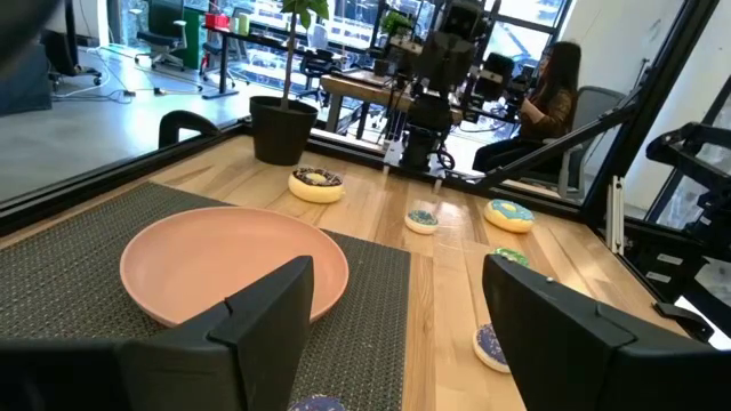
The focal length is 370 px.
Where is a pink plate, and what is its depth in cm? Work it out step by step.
Pixel: (194, 258)
Endpoints: (120, 269), (346, 261)
Span in the image = sqrt((346 - 120)**2 + (269 - 261)**2) = 226 px
Real span ~ 19.4 cm
Distance = focal length * real span / span in the image = 370 * 19.4 / 226 = 31.8 cm
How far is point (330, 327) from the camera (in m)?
0.321
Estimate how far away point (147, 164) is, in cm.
50.6
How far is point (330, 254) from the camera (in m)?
0.390
